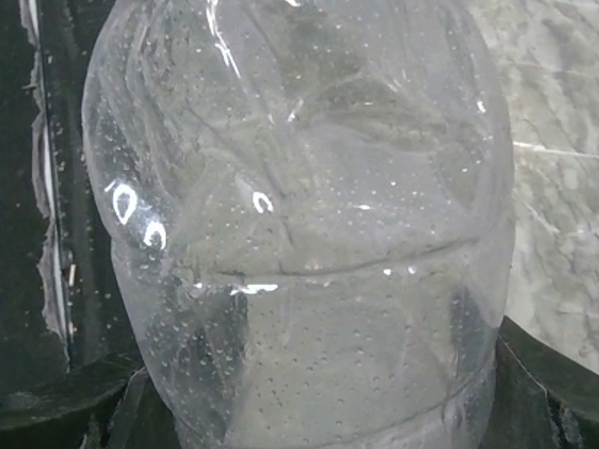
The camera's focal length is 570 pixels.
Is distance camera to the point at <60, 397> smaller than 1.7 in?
Nope.
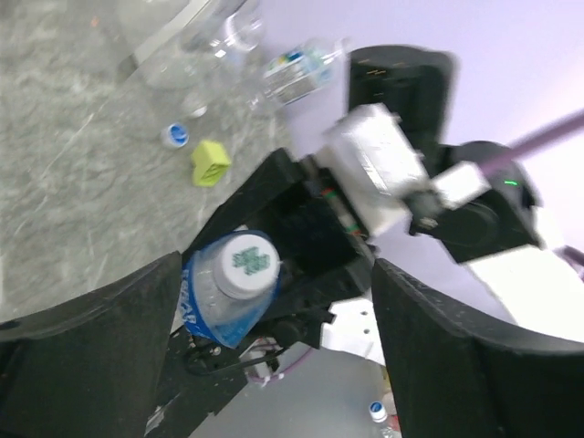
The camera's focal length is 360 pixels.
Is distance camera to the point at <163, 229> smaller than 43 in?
Yep.
